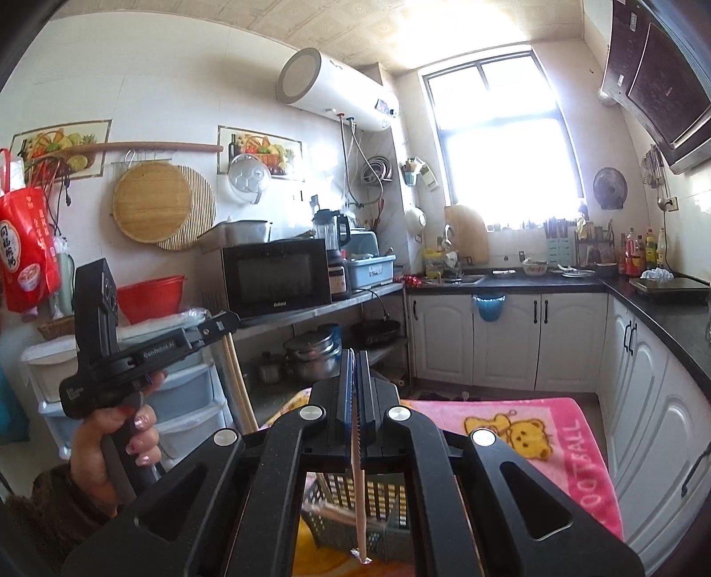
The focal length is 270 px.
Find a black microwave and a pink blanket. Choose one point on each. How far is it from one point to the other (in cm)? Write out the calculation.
Black microwave: at (250, 281), depth ≈ 90.2 cm
Pink blanket: at (549, 431), depth ≈ 42.4 cm
Difference in the image plane ≈ 85.9 cm
Depth difference = 90.2 - 42.4 = 47.8 cm
Straight-line distance = √(difference in the image plane² + depth difference²) = √(85.9² + 47.8²) = 98.3 cm
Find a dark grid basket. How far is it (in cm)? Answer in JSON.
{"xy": [386, 503], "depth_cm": 29.3}
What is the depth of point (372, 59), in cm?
171.2
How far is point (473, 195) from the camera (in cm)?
195.0
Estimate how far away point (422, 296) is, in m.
1.674
